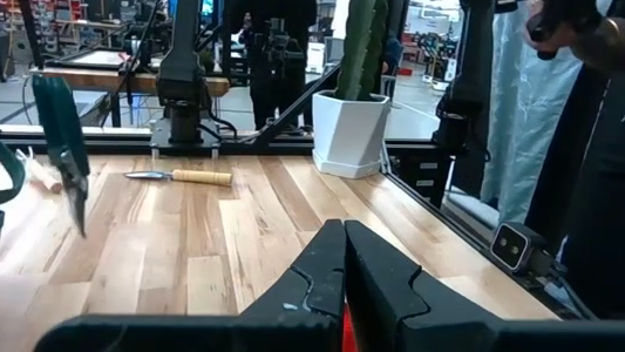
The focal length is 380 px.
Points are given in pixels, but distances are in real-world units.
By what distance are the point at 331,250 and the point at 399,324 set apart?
0.090 feet

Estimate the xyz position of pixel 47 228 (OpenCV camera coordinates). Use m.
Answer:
(-0.313, 0.062, 0.440)

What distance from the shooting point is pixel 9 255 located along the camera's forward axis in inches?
15.03

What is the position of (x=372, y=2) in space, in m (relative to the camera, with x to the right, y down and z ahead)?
(0.096, -0.278, 0.611)

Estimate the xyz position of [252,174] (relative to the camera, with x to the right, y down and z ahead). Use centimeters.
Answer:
(-10.5, -0.3, 66.7)

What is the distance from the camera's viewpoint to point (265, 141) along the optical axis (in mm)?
780

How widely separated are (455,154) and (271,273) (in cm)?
65.8

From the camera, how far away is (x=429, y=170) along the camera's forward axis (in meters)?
0.899

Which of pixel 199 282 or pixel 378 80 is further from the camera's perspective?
pixel 378 80

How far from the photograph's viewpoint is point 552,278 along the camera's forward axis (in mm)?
420

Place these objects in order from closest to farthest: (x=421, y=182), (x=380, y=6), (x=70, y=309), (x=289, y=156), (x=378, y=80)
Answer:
1. (x=70, y=309)
2. (x=380, y=6)
3. (x=378, y=80)
4. (x=289, y=156)
5. (x=421, y=182)

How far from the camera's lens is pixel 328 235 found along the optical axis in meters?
0.094

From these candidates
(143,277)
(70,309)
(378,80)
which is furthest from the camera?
(378,80)

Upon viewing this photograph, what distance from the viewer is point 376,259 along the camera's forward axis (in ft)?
0.261

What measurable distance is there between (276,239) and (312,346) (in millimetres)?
443

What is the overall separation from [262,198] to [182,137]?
0.254m

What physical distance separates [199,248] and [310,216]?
164 millimetres

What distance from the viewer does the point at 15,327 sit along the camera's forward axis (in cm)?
29.7

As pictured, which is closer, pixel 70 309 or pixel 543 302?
pixel 70 309

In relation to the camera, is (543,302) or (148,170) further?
(148,170)

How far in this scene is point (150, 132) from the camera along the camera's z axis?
804mm

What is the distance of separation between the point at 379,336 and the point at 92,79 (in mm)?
1884

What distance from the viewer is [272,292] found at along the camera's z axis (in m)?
0.066
